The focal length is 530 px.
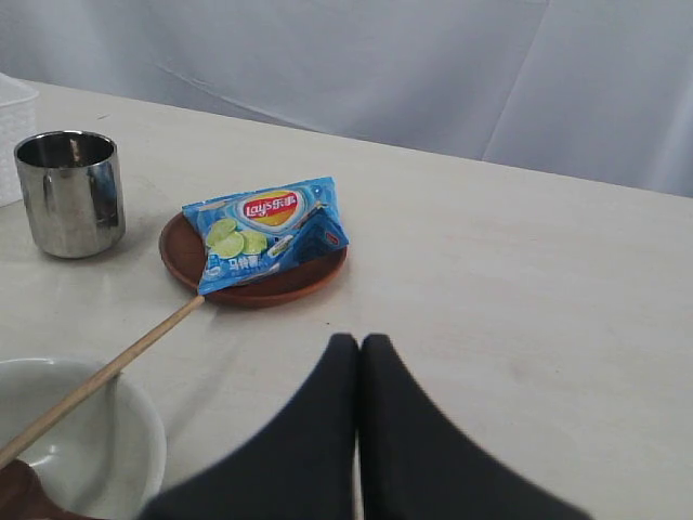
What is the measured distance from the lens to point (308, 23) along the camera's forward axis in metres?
0.887

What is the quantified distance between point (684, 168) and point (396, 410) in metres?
0.919

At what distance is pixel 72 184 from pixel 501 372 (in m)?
0.329

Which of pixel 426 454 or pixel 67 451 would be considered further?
pixel 67 451

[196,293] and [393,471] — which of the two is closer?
[393,471]

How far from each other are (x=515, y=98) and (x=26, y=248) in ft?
2.357

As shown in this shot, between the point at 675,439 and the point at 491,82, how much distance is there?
63.8 centimetres

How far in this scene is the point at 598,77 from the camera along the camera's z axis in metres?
0.805

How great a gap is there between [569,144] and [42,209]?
0.765 m

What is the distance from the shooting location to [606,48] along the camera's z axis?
0.782 meters

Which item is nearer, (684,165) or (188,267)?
(188,267)

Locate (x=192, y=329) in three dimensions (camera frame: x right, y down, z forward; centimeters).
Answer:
(-10.6, 6.3, 36.9)

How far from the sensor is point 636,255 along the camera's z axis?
20.99 inches

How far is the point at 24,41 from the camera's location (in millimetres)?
906

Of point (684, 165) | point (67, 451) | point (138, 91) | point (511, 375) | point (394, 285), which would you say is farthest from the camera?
point (138, 91)

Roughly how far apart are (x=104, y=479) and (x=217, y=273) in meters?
0.149

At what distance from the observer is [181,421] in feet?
1.009

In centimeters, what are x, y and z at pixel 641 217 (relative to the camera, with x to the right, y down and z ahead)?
(33.4, -2.5, 60.7)

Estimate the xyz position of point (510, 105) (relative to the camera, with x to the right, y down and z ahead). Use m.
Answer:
(0.266, -0.215, 0.865)

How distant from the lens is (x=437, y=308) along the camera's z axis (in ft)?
1.388

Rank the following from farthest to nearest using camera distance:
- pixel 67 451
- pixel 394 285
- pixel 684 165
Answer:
pixel 684 165, pixel 394 285, pixel 67 451

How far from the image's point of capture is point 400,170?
0.630m

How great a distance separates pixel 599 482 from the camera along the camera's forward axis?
0.309 meters
